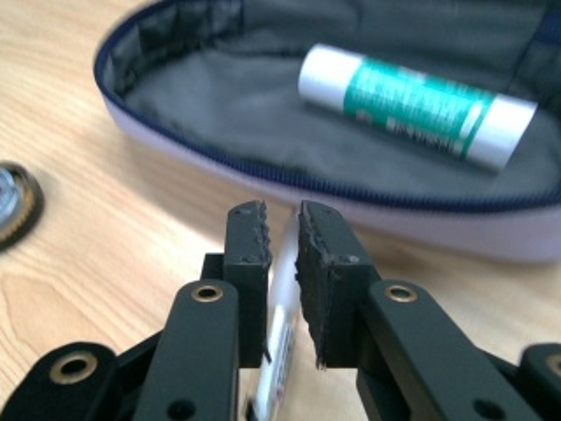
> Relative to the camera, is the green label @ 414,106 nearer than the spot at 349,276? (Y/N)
N.
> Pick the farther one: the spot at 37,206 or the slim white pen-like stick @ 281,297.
The spot at 37,206.
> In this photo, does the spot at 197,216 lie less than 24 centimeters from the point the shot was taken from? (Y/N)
Y.
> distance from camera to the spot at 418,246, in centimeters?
15.5 centimeters.
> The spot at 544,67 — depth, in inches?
6.9 inches.
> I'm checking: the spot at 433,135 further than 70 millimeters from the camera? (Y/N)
Y.
